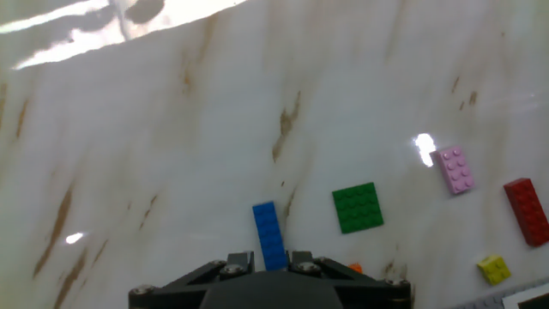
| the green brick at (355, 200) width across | 3 centimetres |
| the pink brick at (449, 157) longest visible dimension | 3 centimetres |
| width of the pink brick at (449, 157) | 2 centimetres |
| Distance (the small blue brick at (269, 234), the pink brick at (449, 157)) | 14 centimetres |
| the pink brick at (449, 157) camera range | 29 centimetres |
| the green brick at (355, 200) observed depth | 29 centimetres |
